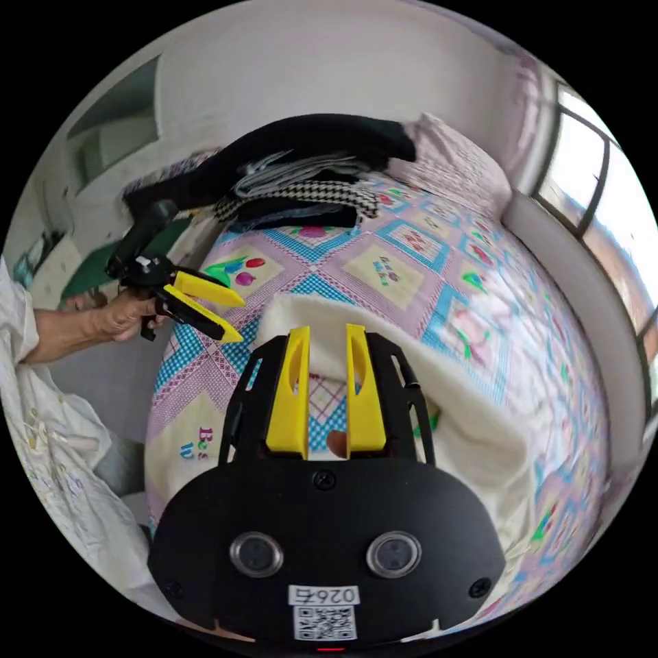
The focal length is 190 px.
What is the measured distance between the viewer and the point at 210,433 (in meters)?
0.250

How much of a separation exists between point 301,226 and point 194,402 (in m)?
0.569

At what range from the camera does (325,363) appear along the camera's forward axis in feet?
1.021

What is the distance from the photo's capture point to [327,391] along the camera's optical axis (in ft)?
1.011

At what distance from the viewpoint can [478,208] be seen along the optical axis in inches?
42.12

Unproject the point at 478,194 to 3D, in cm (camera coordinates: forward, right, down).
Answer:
(97.7, 112.9, -105.8)

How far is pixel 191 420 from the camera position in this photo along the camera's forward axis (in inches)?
10.05

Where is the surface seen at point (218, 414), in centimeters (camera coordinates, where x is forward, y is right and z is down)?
(26.8, -17.7, 12.9)

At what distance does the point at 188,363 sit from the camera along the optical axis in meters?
0.308

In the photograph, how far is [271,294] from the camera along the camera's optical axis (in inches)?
16.19

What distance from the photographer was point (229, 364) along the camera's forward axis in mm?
317

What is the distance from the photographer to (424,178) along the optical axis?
969 mm

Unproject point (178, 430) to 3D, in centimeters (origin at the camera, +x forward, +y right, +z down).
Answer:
(24.2, -25.1, 16.1)
